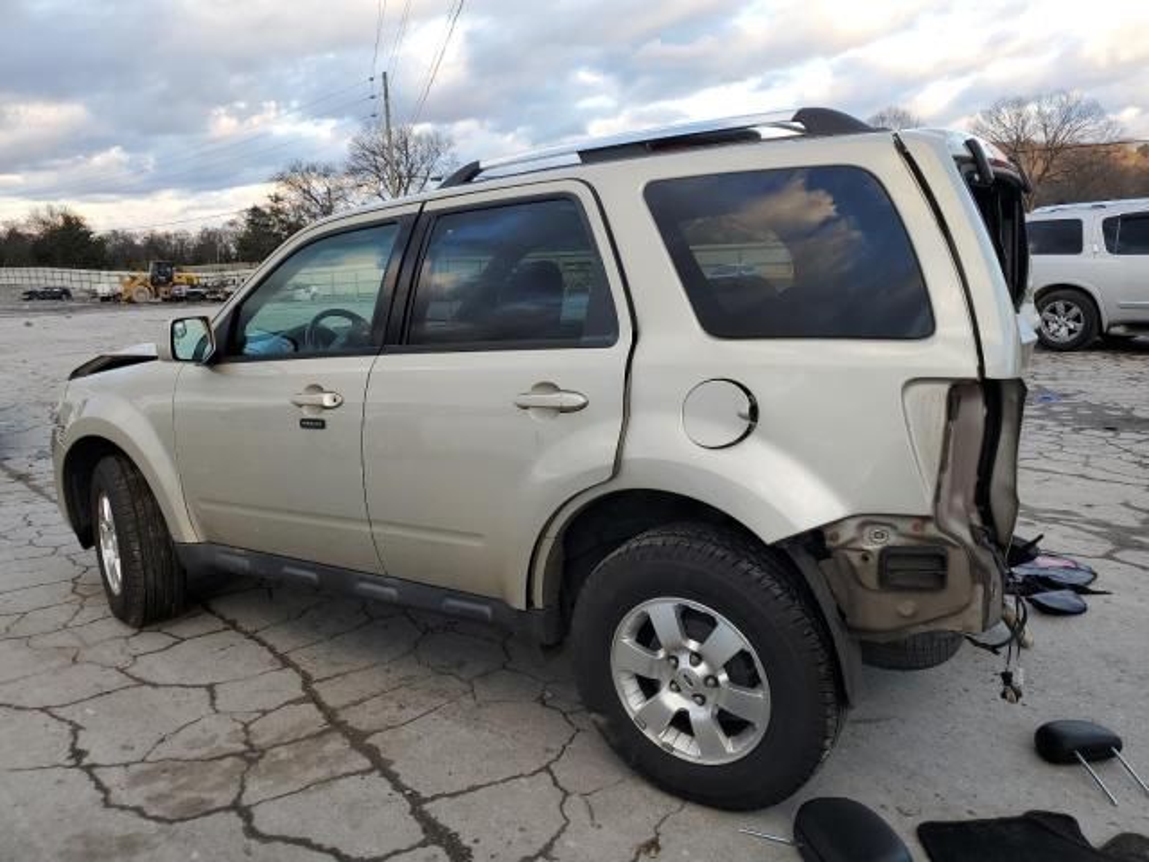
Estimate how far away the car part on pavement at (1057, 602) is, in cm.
395.5
